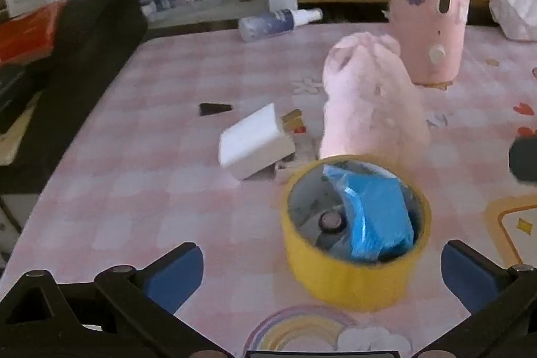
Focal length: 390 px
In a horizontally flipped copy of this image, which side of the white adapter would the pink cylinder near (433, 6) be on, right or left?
left
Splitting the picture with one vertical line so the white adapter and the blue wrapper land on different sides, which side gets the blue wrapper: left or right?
right
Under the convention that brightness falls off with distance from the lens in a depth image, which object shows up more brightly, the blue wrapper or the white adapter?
the blue wrapper
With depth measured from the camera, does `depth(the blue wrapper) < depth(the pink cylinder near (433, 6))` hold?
yes
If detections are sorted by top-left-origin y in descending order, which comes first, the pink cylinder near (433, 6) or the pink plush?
the pink plush
